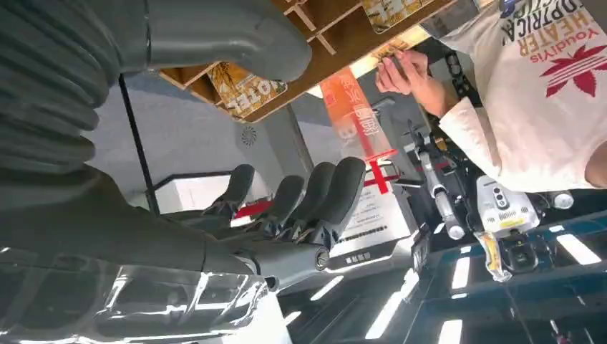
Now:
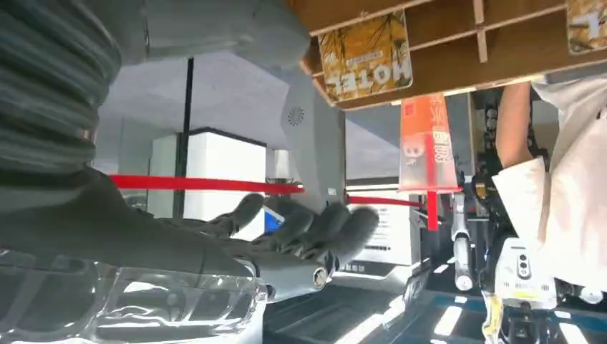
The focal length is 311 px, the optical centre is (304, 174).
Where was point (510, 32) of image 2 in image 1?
[344, 26]
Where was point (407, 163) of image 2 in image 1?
[346, 143]
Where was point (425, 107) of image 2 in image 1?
[342, 92]
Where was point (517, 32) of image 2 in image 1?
[349, 25]
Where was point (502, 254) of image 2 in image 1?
[478, 194]
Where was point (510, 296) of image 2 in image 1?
[498, 228]
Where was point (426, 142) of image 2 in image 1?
[353, 121]
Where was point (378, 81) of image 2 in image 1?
[263, 93]
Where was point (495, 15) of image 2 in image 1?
[322, 22]
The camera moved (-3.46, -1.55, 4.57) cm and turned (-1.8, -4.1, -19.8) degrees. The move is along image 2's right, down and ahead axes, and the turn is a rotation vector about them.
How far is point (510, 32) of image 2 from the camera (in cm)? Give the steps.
In image 1: (344, 26)
Lens distortion: small
Without the rotation = (344, 26) rotated by (1.8, 4.1, 19.8) degrees = (419, 38)
Parallax in x = 419 - 510 = -91 px
Pixels from centre = 419 - 304 = 115 px
Depth = (focal length × move right - pixels from centre × move ahead) / parallax = (311 × (-3.46) - 115 × 4.57) / (-91) = (-1076.06 - 525.55) / (-91) = -1601.61 / (-91) = 17.6 cm
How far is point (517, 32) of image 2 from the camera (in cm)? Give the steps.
In image 1: (349, 25)
Lens distortion: small
Without the rotation = (349, 25) rotated by (1.8, 4.1, 19.8) degrees = (424, 39)
Parallax in x = 424 - 517 = -93 px
Pixels from centre = 424 - 304 = 120 px
Depth = (focal length × move right - pixels from centre × move ahead) / parallax = (311 × (-3.46) - 120 × 4.57) / (-93) = (-1076.06 - 548.4) / (-93) = -1624.46 / (-93) = 17.5 cm
